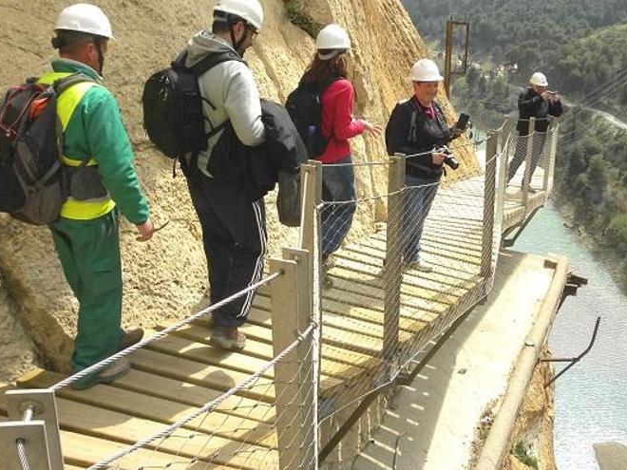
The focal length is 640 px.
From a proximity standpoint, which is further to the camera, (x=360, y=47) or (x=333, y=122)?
(x=360, y=47)

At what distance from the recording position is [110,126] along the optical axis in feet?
9.30

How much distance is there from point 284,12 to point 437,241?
10.1 ft

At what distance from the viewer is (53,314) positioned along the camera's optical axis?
3.63 m

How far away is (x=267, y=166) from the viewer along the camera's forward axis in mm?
3391

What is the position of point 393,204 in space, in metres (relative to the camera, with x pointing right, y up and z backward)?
(0.48, 0.18, -3.75)

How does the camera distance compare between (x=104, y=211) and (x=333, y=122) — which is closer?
(x=104, y=211)

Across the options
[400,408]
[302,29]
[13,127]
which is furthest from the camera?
[302,29]

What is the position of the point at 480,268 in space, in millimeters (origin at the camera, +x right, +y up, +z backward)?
(1439, -287, -5450)

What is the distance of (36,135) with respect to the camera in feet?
9.22

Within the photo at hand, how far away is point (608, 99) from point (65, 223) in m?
68.5

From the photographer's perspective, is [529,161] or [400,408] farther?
[529,161]

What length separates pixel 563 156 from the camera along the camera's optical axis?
55674 millimetres

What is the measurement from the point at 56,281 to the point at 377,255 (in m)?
3.01

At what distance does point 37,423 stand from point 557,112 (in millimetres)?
9259

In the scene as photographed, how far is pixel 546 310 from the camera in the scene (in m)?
6.78

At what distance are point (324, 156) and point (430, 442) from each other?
7.42 ft

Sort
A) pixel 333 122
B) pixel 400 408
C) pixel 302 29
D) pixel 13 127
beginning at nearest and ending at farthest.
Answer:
pixel 13 127
pixel 333 122
pixel 400 408
pixel 302 29

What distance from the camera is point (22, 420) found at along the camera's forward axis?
5.25 ft

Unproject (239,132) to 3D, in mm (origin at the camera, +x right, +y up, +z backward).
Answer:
(-367, 513, -3198)

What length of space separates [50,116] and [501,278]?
6098 mm

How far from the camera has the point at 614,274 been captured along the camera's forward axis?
136 feet

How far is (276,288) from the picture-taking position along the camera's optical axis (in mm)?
2350
